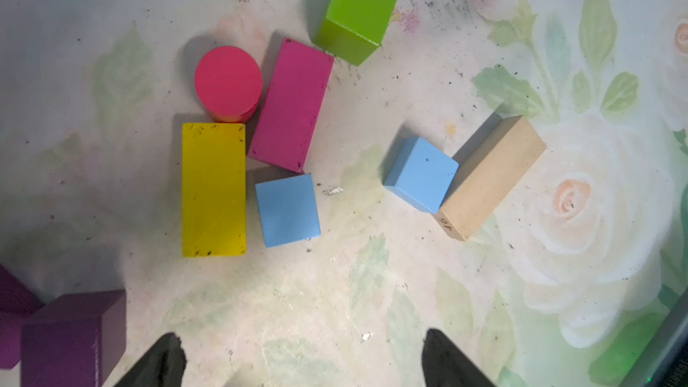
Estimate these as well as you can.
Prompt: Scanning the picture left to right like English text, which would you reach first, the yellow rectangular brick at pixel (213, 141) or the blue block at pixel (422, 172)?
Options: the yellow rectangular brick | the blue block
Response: the yellow rectangular brick

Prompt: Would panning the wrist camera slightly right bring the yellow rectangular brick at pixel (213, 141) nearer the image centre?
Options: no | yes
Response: no

